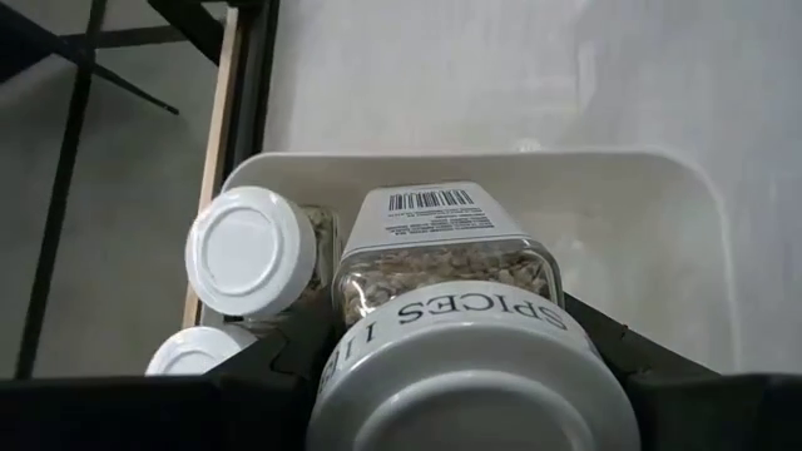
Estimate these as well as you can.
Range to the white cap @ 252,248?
11.8 cm.
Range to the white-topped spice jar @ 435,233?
8.4 cm.
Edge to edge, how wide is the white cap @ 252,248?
4.0 cm.
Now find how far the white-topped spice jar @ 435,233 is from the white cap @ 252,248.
6.1 cm.
